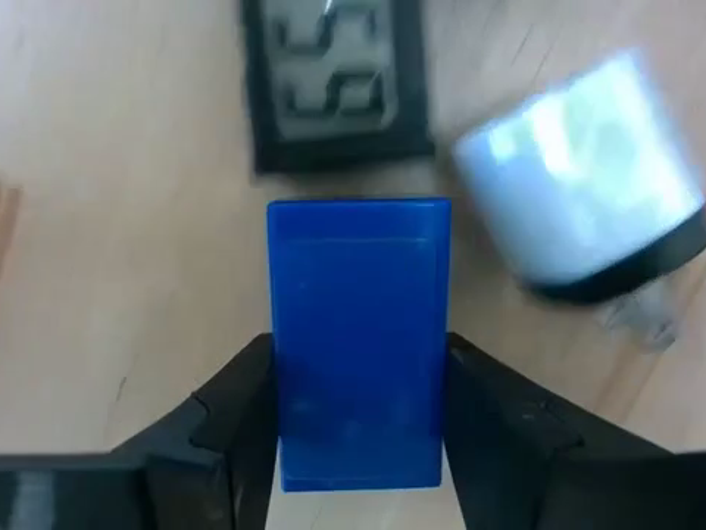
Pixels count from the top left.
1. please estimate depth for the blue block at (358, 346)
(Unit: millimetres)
Depth: 92 millimetres.
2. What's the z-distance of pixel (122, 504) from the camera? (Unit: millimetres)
It's about 34 millimetres away.
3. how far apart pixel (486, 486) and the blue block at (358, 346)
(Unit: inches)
I get 1.3 inches.
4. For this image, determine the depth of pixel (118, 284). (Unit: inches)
Pixel (118, 284) sits about 4.2 inches away.
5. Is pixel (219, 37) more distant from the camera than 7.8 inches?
no
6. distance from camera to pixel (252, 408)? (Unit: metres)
Close to 0.069 metres.
